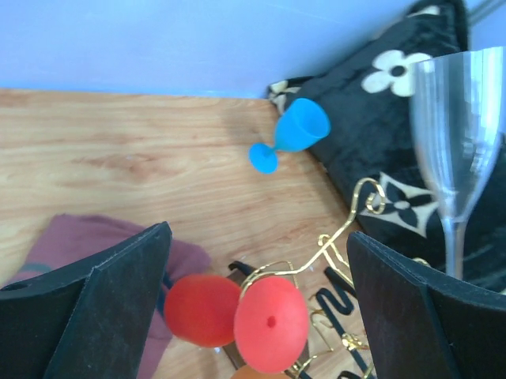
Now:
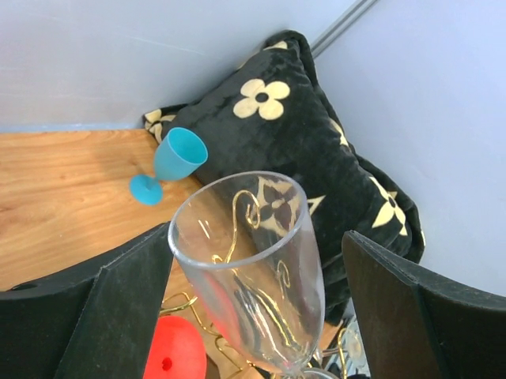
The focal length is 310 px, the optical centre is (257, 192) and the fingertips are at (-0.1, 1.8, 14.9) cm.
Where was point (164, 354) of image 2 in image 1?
[270, 313]
